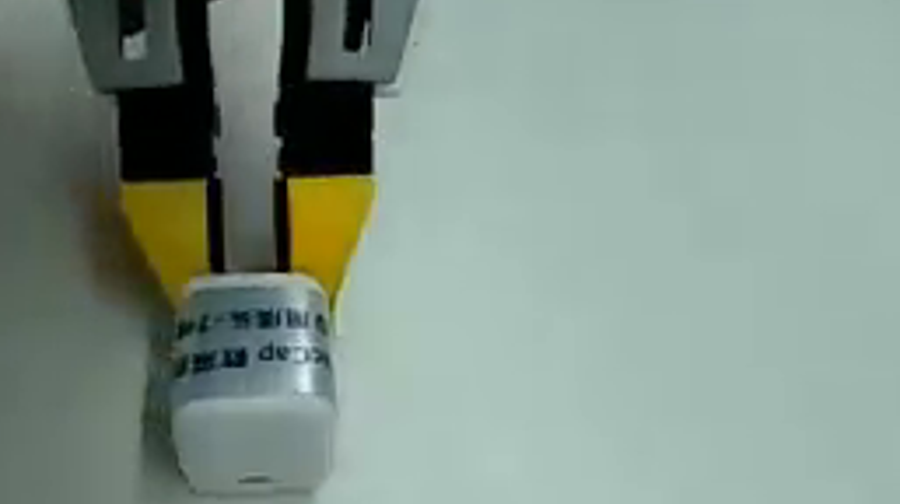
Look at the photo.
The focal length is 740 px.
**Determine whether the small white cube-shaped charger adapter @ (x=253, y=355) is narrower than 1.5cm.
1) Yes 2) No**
2) No

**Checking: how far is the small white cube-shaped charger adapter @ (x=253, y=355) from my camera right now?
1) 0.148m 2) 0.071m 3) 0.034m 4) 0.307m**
1) 0.148m

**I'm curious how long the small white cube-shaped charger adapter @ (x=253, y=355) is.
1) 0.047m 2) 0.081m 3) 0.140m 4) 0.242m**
1) 0.047m

